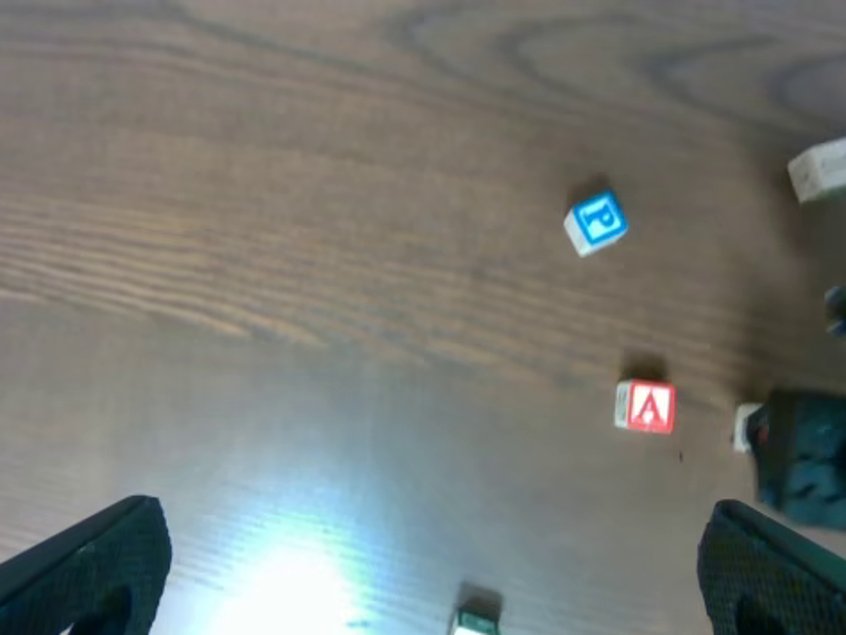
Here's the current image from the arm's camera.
<question>If objects in the photo were listed from top to bottom, which of the cube at <644, 399> or the block at <827, 170> would come later?</question>
<answer>the cube</answer>
<question>Tap the cube at <644, 399> on its left side, camera view. Does the cube at <644, 399> end up farther or closer, relative to the block at <827, 170>?</question>
<answer>closer</answer>
<question>If you scatter-plot the objects' pixel coordinates on matplotlib's default y-up axes without inverting them, which of the cube at <644, 399> or the block at <827, 170> is plotted higher?</question>
<answer>the cube</answer>
<question>Which would be the incorrect pick if the instruction was 'take the one on the left in this view', the cube at <644, 399> or the block at <827, 170>?</question>
<answer>the block</answer>
